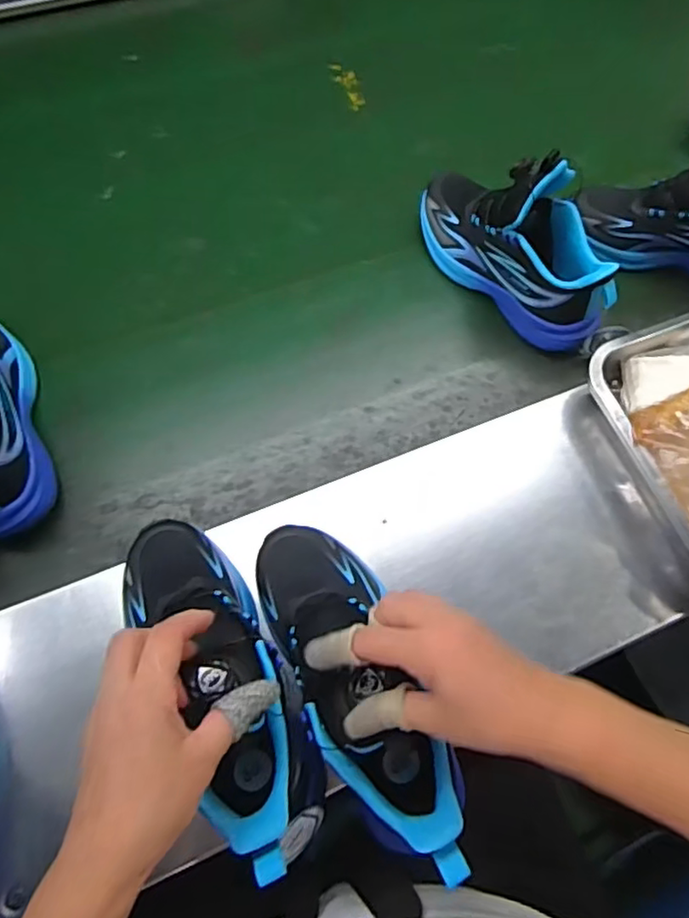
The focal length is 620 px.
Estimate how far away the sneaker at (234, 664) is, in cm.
42.9
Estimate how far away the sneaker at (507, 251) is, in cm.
63.1
